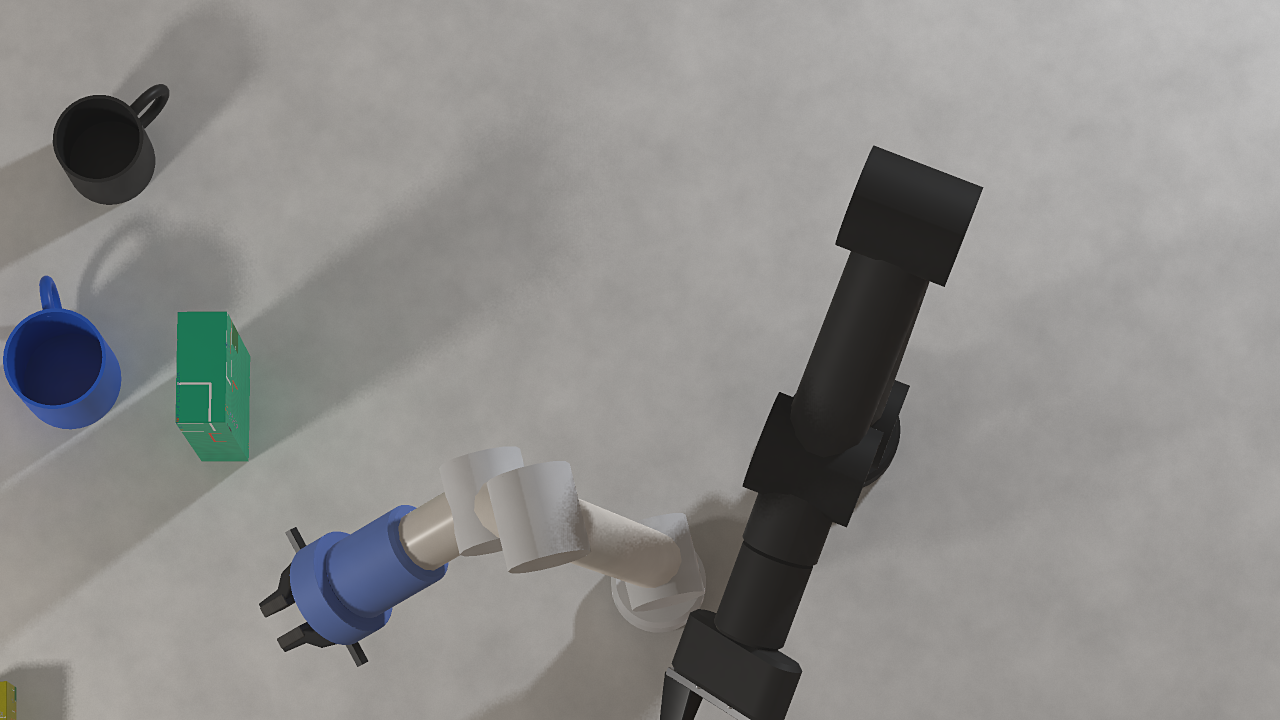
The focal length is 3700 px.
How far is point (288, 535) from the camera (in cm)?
271.1
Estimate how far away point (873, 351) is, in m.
2.534
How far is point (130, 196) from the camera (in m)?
3.097
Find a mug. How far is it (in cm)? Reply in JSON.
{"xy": [108, 145], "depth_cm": 311.1}
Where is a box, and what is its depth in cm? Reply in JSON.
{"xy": [212, 386], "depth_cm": 289.5}
